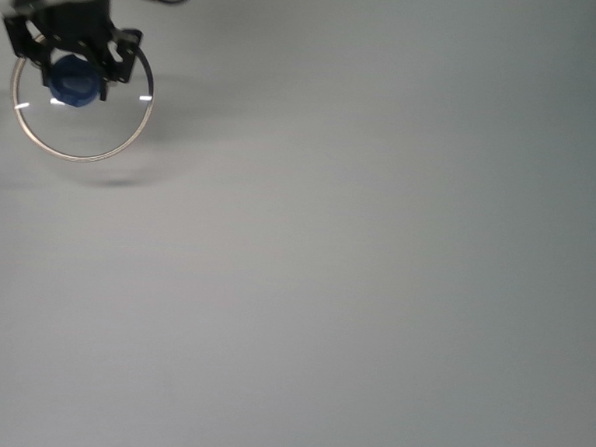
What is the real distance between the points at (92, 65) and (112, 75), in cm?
3.1
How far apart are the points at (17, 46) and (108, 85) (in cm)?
10.4
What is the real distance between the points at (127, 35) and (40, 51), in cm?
9.7
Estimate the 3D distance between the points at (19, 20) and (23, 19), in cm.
0.7
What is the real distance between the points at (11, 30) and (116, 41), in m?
0.110
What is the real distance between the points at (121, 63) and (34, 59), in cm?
10.0
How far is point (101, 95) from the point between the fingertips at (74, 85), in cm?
3.6
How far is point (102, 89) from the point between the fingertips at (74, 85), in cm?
4.1
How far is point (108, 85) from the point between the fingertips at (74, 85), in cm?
4.8
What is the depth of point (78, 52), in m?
0.727
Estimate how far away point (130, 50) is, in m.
0.705
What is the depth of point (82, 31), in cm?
66.8
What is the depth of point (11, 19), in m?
0.701
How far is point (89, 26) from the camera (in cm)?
66.6
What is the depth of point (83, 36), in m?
0.701
